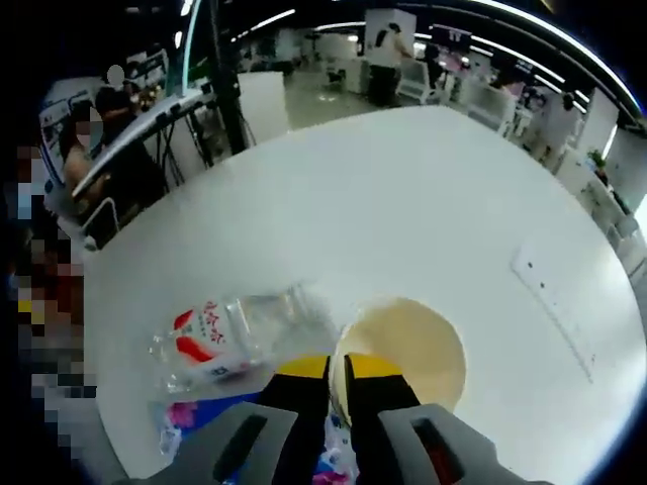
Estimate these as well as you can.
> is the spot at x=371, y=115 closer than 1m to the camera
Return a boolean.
true
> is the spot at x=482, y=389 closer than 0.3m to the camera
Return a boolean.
true
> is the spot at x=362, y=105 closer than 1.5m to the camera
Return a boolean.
false
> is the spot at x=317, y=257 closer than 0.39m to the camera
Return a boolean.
true
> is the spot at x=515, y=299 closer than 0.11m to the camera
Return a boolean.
false
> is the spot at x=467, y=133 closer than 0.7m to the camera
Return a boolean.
true
